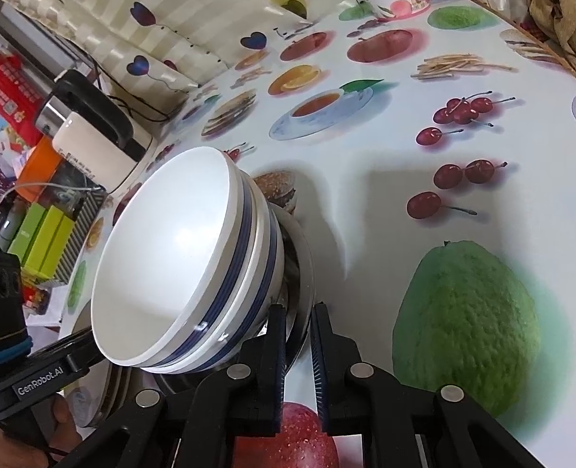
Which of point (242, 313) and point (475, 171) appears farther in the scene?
point (475, 171)

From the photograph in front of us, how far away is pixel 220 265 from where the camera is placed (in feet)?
0.328

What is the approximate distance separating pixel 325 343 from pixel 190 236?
114 millimetres

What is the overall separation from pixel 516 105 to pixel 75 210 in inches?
30.49

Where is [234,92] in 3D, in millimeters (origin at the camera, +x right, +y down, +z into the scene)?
(-87, -228, 428)

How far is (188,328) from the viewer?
97mm

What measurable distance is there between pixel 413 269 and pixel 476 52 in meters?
0.223

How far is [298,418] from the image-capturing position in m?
0.135

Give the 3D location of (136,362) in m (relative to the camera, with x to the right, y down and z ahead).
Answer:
(-0.062, 0.052, 0.099)

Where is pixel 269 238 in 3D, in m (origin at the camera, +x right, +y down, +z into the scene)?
(-0.008, 0.002, 0.123)

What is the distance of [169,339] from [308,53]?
0.407 meters

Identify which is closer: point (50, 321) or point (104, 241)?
point (104, 241)

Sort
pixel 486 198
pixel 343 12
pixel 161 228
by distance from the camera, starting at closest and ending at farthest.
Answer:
pixel 486 198, pixel 161 228, pixel 343 12

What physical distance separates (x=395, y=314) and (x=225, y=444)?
111 mm

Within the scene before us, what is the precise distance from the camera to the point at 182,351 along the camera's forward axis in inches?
4.03

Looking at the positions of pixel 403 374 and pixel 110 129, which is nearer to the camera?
pixel 403 374

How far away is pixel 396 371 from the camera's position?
12.3 centimetres

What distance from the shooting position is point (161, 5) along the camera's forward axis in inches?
14.35

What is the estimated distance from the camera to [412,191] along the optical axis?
0.167 metres

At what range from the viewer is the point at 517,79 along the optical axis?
153 millimetres

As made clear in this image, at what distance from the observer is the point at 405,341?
0.420 feet

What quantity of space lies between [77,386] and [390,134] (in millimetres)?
388

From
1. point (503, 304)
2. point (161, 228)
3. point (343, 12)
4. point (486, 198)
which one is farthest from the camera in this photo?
point (343, 12)
